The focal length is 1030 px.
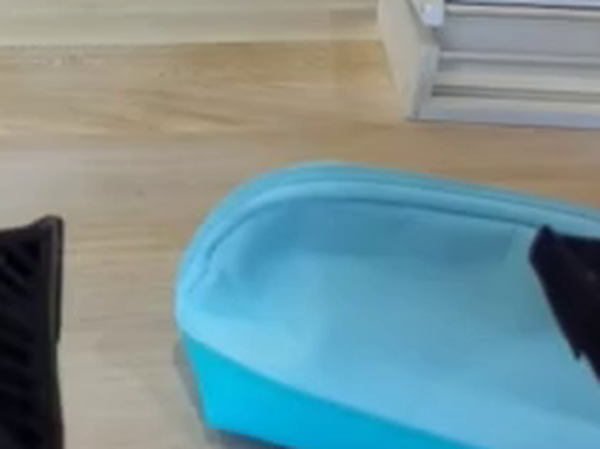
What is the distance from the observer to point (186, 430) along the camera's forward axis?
363 millimetres

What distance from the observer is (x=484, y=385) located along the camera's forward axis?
0.34 metres

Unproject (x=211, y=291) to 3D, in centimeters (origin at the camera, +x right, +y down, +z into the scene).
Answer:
(-3.0, 2.2, 35.2)

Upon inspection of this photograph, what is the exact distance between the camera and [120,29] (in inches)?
21.50

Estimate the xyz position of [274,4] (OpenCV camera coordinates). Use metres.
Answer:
(-0.015, -0.123, 0.581)

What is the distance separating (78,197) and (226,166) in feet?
0.23

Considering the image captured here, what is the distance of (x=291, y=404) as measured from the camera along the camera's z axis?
354 millimetres

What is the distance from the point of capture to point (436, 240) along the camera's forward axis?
334 millimetres

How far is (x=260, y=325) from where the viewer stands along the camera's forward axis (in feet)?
1.15

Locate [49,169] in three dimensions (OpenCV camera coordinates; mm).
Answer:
(-112, -24, 455)

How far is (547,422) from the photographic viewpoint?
0.35 meters

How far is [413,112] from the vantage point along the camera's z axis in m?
0.51

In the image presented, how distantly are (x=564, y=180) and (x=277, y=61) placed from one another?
5.79 inches

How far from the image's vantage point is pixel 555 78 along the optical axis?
0.55 meters
